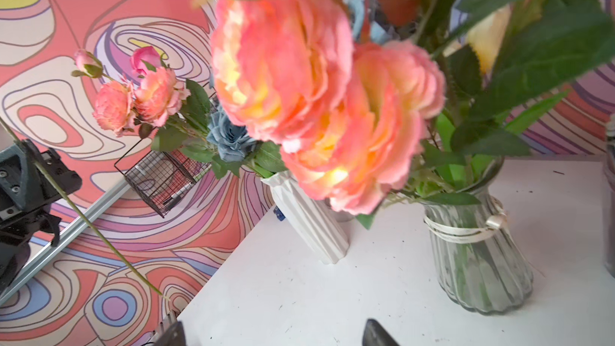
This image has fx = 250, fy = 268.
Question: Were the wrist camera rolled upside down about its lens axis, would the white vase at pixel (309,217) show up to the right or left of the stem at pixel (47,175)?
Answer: Left.

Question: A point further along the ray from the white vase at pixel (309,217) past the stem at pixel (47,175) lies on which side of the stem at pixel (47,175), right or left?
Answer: Left.

